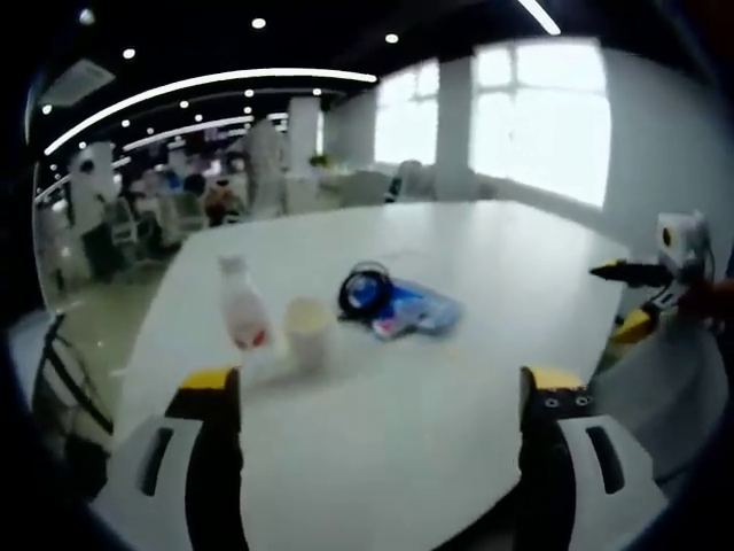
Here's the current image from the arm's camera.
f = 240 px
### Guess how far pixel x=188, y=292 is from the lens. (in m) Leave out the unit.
0.450

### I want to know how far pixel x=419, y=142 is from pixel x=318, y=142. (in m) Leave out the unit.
2.991

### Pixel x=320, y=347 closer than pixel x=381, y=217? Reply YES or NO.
YES

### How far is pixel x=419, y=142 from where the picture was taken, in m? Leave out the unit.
3.408

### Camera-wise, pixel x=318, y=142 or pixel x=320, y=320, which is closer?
pixel x=320, y=320

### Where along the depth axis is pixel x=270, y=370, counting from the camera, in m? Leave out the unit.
0.301

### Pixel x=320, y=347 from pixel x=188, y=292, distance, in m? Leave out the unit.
0.410

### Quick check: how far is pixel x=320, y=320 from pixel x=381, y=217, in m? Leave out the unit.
0.822

